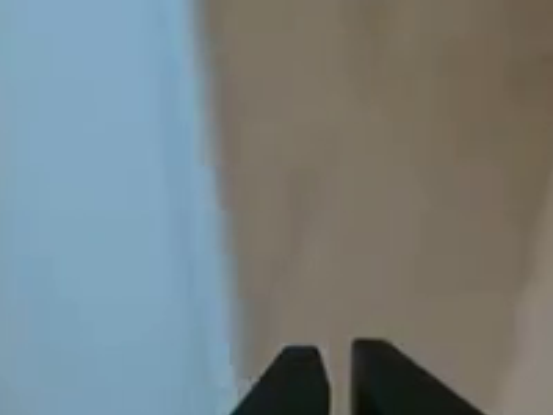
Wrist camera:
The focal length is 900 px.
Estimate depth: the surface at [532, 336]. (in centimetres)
Roughly 16.7 cm.

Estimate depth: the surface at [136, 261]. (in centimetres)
Roughly 15.4 cm.

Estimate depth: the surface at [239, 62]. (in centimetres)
Roughly 17.2 cm.

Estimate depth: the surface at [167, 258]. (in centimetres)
Roughly 15.5 cm.

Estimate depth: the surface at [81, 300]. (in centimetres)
Roughly 14.9 cm.

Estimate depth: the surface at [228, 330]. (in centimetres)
Roughly 15.4 cm.

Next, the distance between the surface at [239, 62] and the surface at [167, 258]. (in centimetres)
Roughly 4.2 cm.

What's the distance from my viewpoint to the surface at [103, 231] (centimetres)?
Roughly 15.4 cm.

